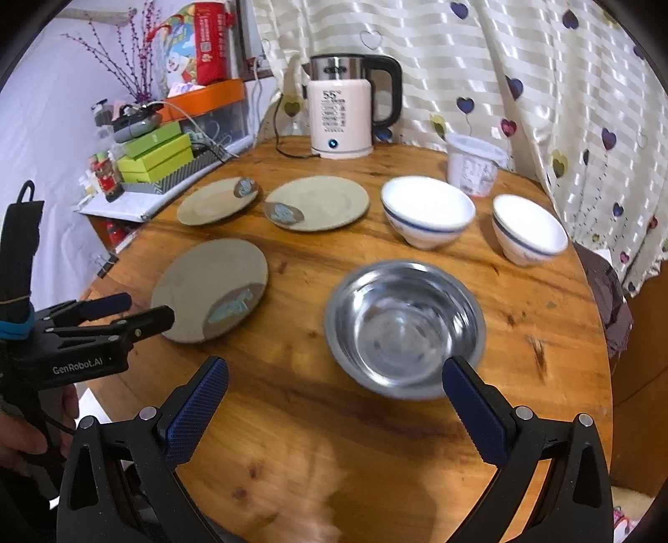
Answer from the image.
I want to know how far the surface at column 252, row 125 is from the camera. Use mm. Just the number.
714
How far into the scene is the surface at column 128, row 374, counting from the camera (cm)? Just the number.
19.8
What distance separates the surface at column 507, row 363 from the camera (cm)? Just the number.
19.0
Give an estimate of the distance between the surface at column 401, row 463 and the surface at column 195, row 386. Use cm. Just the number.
15.3
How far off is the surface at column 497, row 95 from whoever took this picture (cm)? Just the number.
39.7
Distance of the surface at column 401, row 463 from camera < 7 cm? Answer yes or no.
No.
